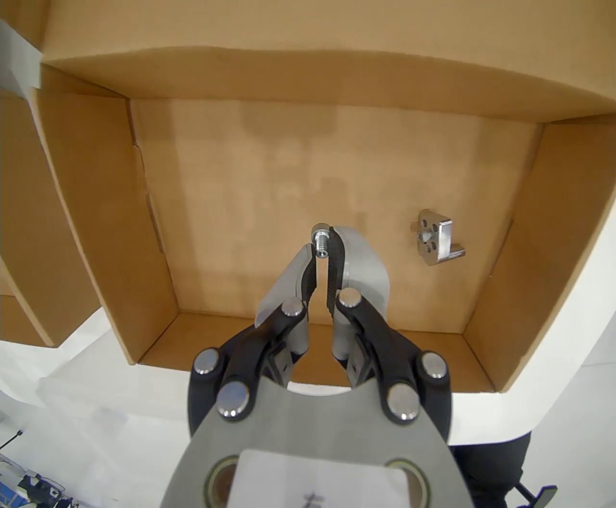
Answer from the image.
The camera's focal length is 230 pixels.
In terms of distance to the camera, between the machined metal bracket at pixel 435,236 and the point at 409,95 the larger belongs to the machined metal bracket at pixel 435,236.
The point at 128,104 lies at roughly 6.1 inches from the camera.
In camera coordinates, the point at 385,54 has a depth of 3.7 inches.
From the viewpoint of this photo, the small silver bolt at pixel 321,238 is 5.0 inches away.
